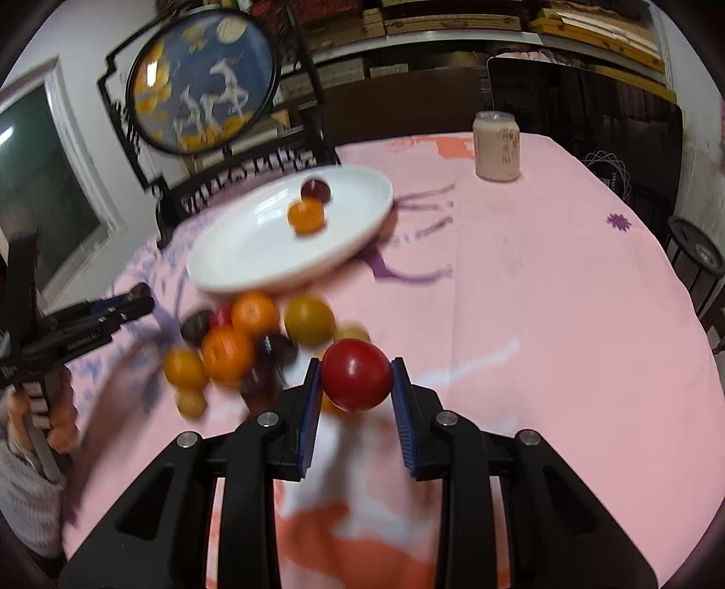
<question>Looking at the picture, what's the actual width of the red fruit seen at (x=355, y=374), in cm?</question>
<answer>About 2.9 cm.</answer>
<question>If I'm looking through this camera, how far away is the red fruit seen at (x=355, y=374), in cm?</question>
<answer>Close to 10.6 cm.</answer>
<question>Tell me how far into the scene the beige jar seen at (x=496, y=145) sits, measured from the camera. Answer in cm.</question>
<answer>I'd estimate 28.3 cm.</answer>
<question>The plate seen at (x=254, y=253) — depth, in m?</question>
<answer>Its depth is about 0.314 m.</answer>
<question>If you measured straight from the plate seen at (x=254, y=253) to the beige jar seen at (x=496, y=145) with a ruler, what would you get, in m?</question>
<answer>0.331 m</answer>
